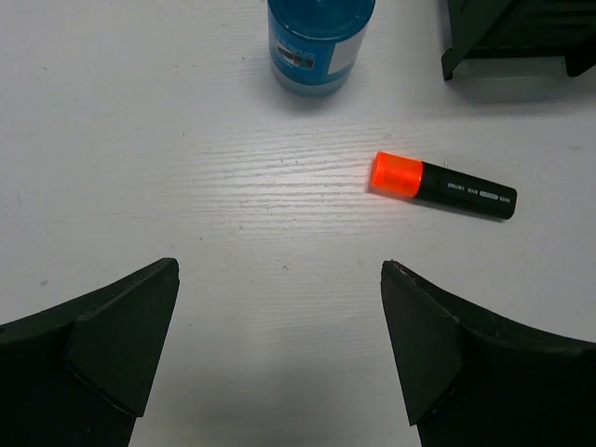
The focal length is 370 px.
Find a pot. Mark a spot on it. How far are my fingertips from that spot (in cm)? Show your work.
Where the fingertips would meet: pixel (277, 268), depth ~ 14.9 cm
Pot: pixel (316, 41), depth ~ 20.8 cm
Forward = object depth - fingertip depth = 20.8 - 14.9 = 5.9 cm
Right of the fingertips ~ 2.0 cm
Down from the fingertips ~ -12.3 cm
Straight-line distance = sqrt(forward**2 + right**2 + down**2) = sqrt(5.9**2 + 2.0**2 + (-12.3)**2) = 13.8 cm
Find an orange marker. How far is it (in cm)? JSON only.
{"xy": [444, 186], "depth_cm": 25.4}
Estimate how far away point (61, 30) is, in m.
0.276
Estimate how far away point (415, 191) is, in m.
0.254
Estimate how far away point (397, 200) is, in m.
0.267
